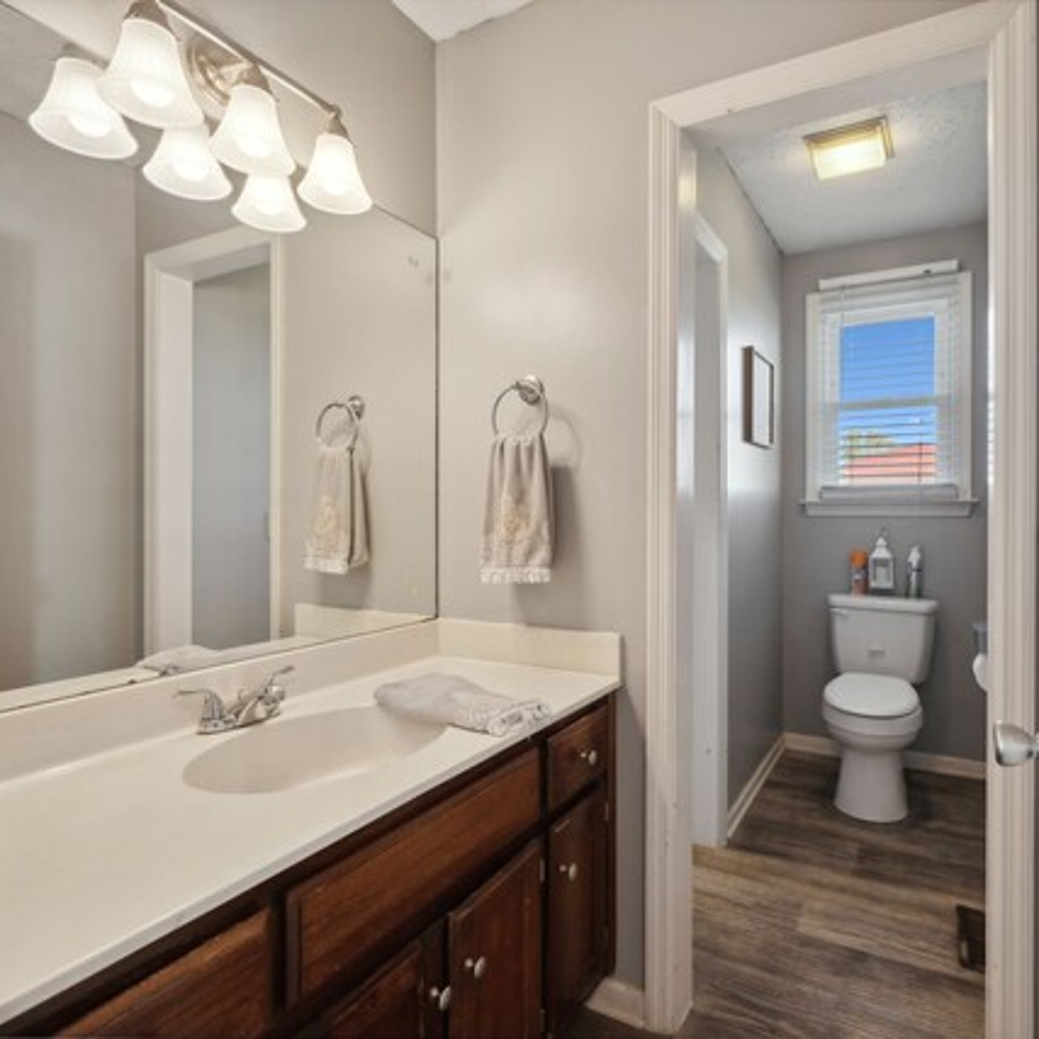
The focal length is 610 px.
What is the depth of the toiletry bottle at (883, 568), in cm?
284.4
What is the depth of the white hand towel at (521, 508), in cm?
152.8
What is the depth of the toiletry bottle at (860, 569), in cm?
287.9
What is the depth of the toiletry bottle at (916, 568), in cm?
280.1
